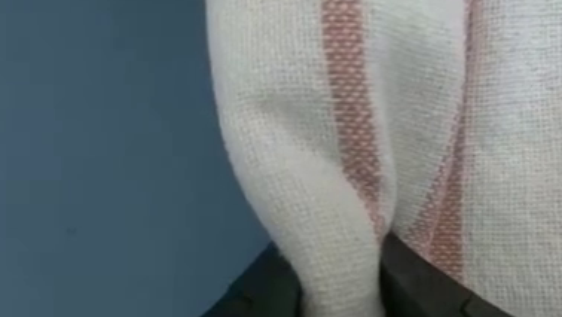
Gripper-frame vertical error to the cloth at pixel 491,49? 4.1 cm up
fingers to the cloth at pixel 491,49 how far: 6.0 cm
